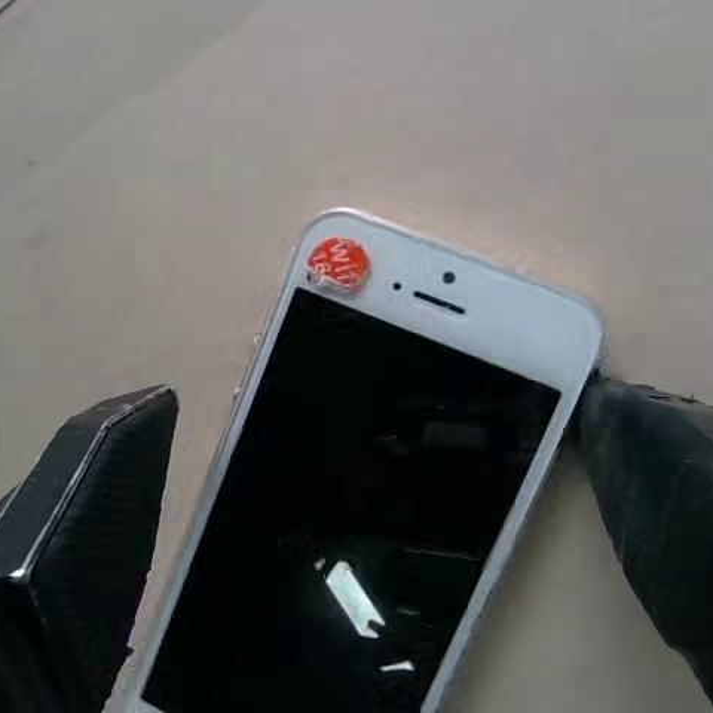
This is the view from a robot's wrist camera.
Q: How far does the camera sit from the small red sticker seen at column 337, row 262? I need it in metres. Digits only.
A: 0.110
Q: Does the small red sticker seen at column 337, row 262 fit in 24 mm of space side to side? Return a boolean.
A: True
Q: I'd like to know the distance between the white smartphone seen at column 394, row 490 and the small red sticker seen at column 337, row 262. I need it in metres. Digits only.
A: 0.043
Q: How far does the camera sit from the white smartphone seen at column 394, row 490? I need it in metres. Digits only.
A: 0.104
